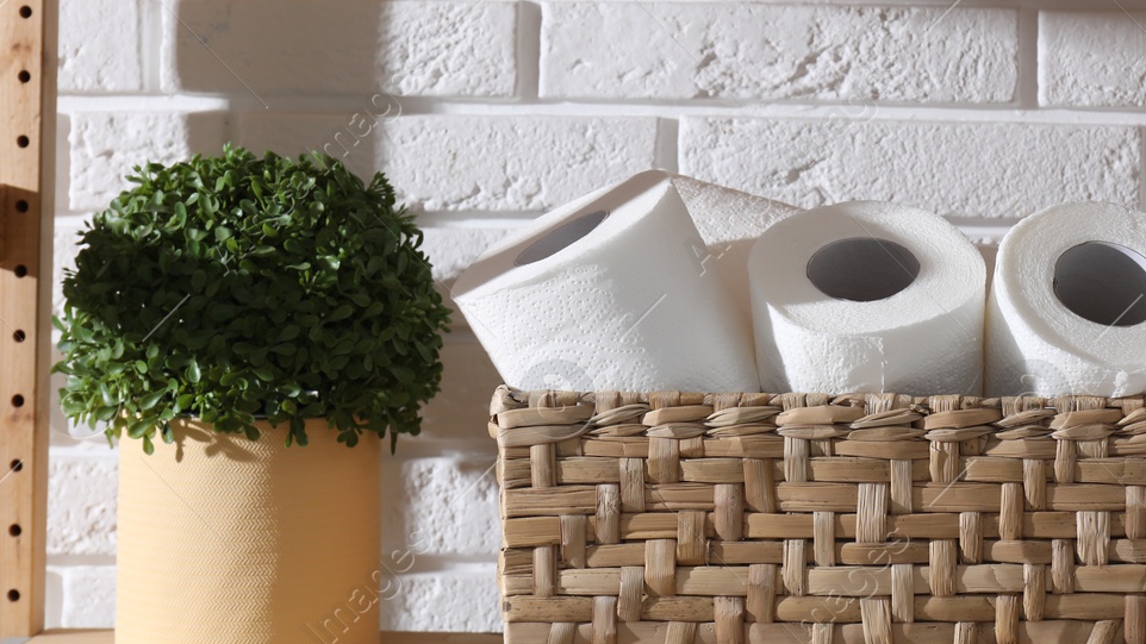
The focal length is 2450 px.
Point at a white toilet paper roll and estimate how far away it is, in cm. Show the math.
Pixel: (610, 300)
Opposite edges: (453, 285), (743, 323)
Apparent size = sqrt((743 - 453)^2 + (323 - 285)^2) = 292 px
Physical size: about 12.4 cm
Distance from the camera = focal length * physical size / apparent size = 2450 * 12.4 / 292 = 104.0 cm
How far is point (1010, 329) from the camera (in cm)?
103.8
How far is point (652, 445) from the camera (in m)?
1.04
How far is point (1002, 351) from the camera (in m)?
1.05
